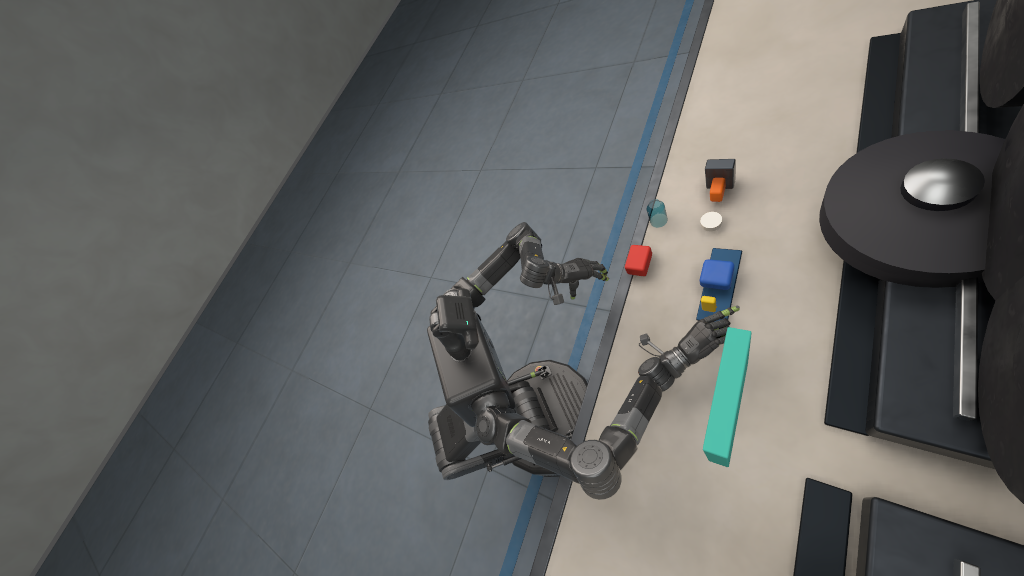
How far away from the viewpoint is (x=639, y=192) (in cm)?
243.1

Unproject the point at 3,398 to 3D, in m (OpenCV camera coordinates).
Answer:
(-4.286, 0.931, 3.307)

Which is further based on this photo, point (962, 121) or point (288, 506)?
point (288, 506)

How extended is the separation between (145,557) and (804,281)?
4.569 m

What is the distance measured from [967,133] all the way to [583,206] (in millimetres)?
1789

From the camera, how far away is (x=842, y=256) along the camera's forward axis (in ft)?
3.120

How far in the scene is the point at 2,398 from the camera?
10.837ft

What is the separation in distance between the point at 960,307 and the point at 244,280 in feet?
16.643

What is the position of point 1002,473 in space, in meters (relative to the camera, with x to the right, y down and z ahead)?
(0.776, 0.294, 0.621)

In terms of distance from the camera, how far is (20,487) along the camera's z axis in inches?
136.21

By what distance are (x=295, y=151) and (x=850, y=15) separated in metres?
5.367

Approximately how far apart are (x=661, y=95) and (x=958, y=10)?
1699mm

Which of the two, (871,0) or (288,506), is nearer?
(871,0)

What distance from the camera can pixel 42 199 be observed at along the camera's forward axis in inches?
130.82

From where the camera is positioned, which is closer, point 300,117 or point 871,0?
point 871,0

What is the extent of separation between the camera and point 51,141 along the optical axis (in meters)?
3.317

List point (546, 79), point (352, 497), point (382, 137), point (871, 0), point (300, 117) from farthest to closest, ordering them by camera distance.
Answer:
point (300, 117)
point (382, 137)
point (546, 79)
point (352, 497)
point (871, 0)

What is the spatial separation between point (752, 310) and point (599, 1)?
11.750ft

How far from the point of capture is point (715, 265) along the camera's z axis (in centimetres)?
111.9

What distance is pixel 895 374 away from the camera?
0.822m

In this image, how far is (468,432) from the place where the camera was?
147.3cm

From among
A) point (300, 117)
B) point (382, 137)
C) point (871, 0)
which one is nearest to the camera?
point (871, 0)

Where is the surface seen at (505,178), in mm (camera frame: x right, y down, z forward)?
(-50, -848, 3040)
